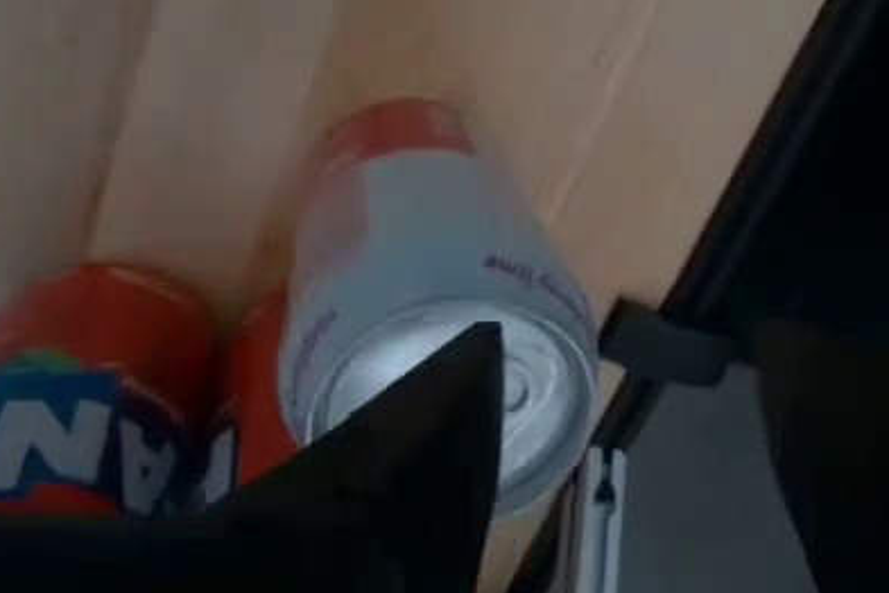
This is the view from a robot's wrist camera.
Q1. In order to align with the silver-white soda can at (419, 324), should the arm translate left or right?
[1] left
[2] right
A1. [1]

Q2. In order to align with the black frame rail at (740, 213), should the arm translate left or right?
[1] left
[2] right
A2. [2]

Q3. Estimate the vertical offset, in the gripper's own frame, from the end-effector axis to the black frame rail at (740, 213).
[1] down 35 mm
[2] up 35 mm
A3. [1]

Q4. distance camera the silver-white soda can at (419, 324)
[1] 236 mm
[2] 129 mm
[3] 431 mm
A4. [2]

